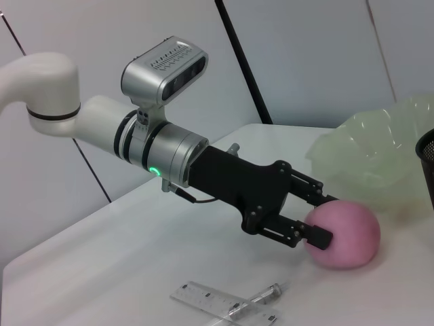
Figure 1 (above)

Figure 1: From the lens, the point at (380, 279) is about 355 mm away.
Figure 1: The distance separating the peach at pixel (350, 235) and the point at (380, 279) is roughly 45 mm.
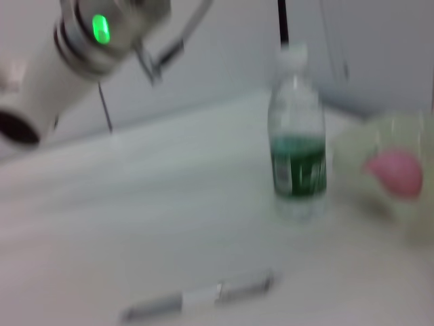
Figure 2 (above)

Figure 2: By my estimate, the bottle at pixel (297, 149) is 414 mm from the camera.
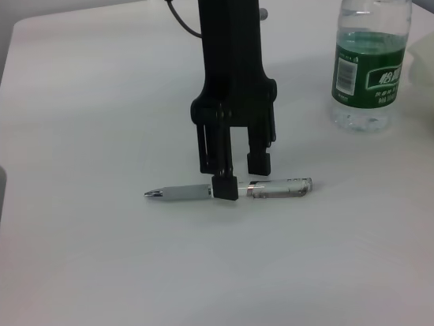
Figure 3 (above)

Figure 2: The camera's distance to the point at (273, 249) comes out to 418 mm.
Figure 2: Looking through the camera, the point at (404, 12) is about 572 mm away.
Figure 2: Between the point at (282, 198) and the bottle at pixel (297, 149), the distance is 64 mm.
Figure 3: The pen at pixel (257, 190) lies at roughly 390 mm from the camera.
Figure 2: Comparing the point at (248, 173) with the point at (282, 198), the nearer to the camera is the point at (282, 198).
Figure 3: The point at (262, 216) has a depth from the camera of 374 mm.
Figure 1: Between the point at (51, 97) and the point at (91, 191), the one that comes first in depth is the point at (51, 97).
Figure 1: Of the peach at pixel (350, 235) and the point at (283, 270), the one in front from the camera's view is the peach at pixel (350, 235).
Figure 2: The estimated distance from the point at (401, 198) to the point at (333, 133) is 255 mm.
